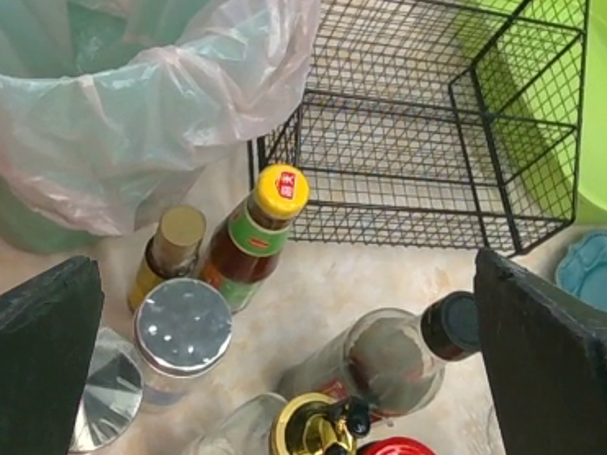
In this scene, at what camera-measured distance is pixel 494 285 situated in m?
0.14

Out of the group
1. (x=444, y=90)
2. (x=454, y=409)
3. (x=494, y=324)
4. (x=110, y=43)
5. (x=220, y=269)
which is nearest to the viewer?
(x=494, y=324)

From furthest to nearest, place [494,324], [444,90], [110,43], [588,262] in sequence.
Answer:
1. [444,90]
2. [588,262]
3. [110,43]
4. [494,324]

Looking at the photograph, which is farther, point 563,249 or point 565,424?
point 563,249

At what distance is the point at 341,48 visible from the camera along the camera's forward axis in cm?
71.1

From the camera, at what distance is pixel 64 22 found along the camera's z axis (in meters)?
0.49

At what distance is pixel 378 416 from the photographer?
0.39 meters

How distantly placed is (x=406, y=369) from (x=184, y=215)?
16.3 cm

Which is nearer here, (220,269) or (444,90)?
(220,269)

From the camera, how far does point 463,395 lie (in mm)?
584

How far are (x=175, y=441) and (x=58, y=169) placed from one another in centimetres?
24.9

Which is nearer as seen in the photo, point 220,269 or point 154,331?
point 154,331

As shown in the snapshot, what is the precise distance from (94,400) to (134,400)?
0.071ft

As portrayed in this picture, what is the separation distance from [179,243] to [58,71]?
22.6 centimetres

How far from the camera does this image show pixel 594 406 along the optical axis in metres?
0.09

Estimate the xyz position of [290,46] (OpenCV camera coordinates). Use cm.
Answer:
(-0.8, -10.5, 36.5)

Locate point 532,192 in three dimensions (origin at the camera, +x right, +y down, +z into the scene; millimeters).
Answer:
(238, -37, 671)

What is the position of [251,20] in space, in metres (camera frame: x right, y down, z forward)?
(-0.029, -0.112, 0.339)

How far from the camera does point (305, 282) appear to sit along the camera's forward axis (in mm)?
580

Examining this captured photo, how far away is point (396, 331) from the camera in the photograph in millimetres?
368

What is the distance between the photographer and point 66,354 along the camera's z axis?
0.417 feet

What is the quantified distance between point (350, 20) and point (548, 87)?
0.23 m

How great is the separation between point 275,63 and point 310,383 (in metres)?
0.23
